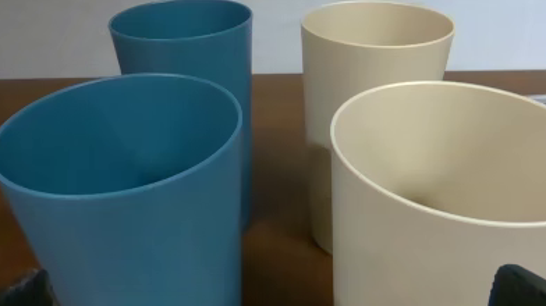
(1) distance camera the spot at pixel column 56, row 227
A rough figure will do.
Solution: ~14 centimeters
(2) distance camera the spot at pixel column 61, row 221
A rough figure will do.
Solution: ~13 centimeters
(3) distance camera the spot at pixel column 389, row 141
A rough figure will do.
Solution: ~20 centimeters
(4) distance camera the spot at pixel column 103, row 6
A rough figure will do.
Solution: ~58 centimeters
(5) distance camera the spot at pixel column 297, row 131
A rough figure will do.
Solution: ~49 centimeters
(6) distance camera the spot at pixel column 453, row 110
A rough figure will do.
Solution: ~19 centimeters
